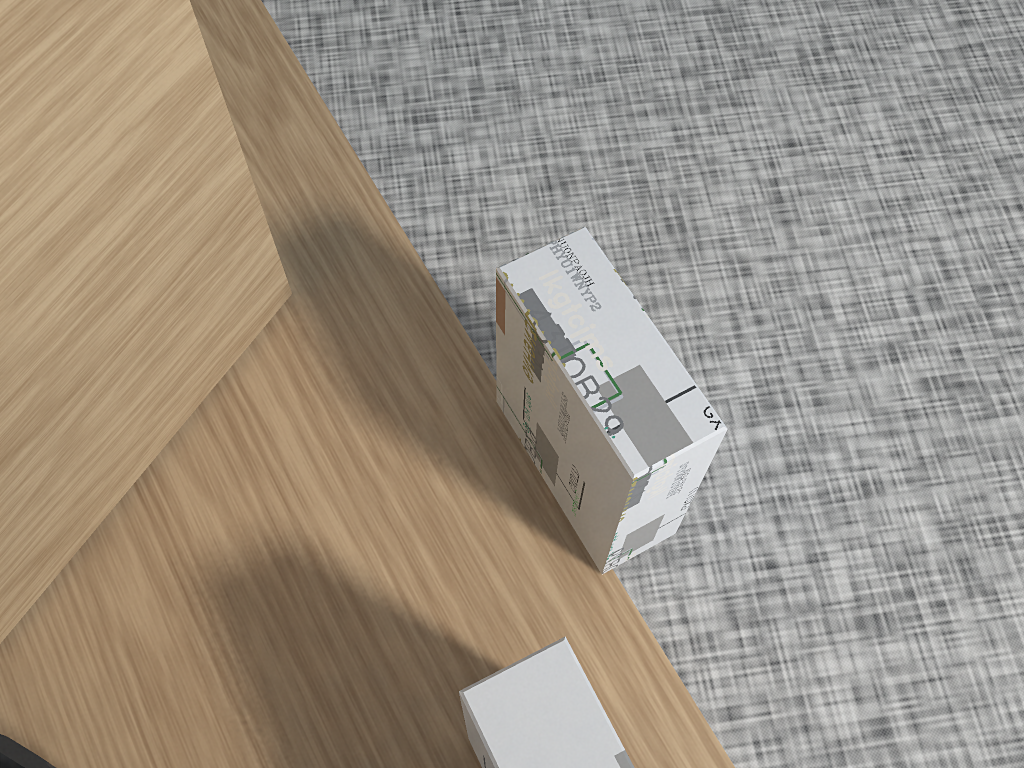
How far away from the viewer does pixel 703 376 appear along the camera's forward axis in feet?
1.218

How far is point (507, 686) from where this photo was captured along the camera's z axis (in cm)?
23.8

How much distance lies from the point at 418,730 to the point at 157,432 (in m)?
0.128

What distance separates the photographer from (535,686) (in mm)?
238

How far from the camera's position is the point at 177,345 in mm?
327

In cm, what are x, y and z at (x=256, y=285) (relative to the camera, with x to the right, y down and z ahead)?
(-8.6, -3.3, 35.2)

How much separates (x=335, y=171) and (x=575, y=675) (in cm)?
23.8

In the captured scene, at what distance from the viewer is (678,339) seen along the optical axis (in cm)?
37.8

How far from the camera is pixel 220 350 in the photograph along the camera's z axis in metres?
0.352

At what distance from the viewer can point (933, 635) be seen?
33.2 cm

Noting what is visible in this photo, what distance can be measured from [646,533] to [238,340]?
6.04 inches

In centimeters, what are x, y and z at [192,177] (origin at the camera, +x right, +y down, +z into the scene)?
(-8.8, -5.7, 29.0)

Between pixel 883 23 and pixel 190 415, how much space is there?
0.326 m

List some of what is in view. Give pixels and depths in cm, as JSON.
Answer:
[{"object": "box", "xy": [599, 399], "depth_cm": 26.7}]

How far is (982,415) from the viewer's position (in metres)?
0.366

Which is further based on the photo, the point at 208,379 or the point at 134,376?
the point at 208,379

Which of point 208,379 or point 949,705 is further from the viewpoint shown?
point 208,379
